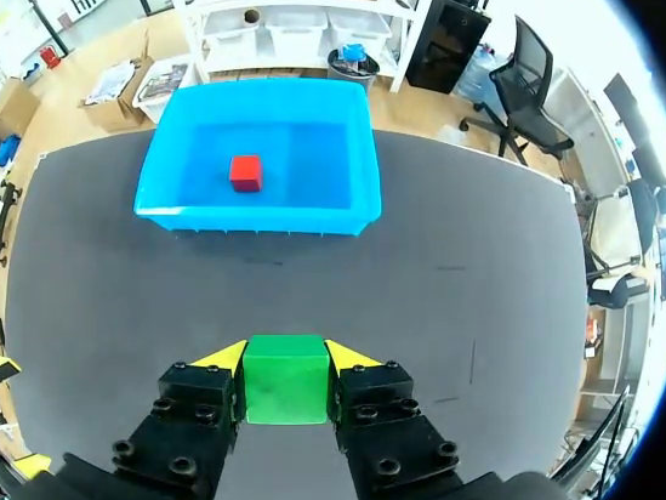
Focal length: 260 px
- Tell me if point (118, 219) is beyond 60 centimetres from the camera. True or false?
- false
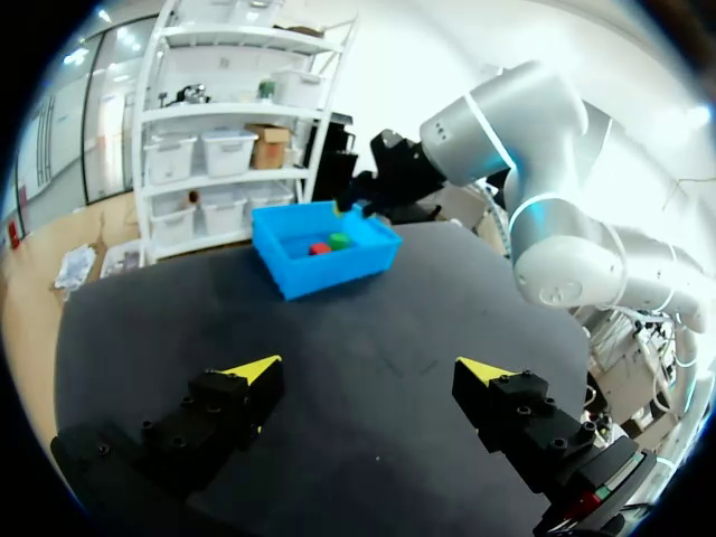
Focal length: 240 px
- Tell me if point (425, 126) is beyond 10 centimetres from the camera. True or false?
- true
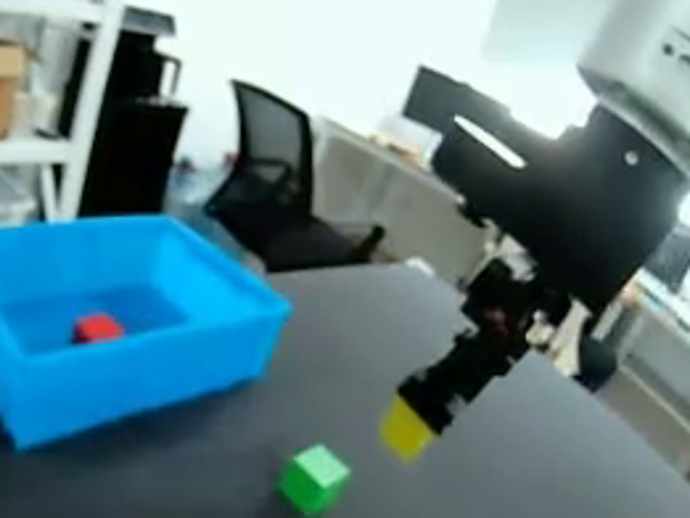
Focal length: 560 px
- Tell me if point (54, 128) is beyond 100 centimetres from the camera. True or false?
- true
